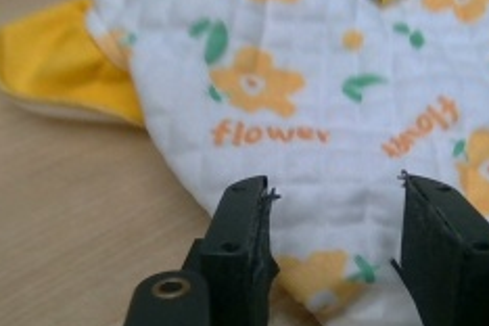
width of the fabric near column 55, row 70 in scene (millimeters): 38
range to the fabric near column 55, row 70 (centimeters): 15.0
